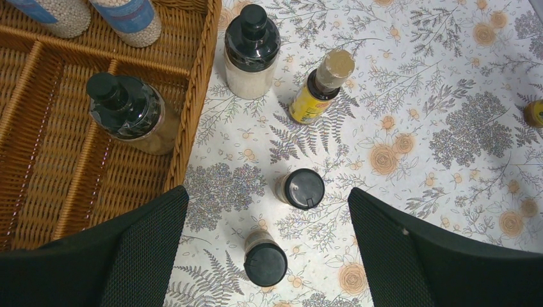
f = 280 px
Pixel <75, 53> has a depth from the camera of 31.5 centimetres.
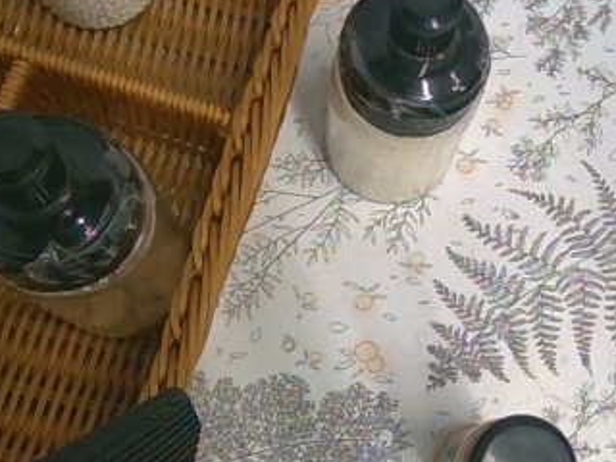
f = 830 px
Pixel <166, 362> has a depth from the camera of 33.7 centimetres.
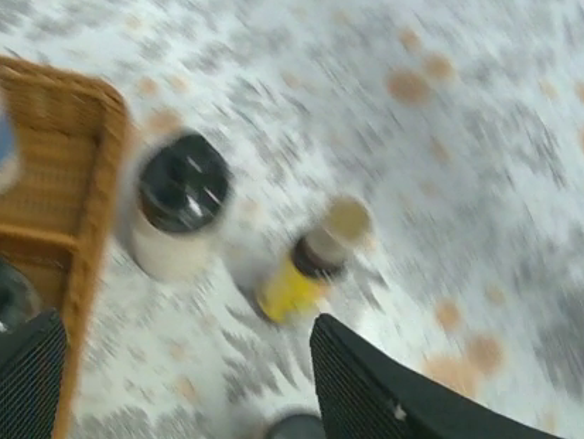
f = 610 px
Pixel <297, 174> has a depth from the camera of 50.9 centimetres.
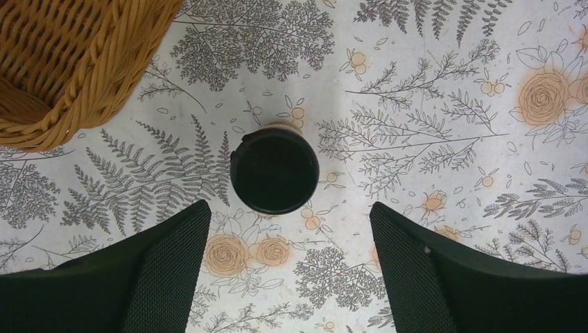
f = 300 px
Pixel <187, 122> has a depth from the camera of 23.2 centimetres.
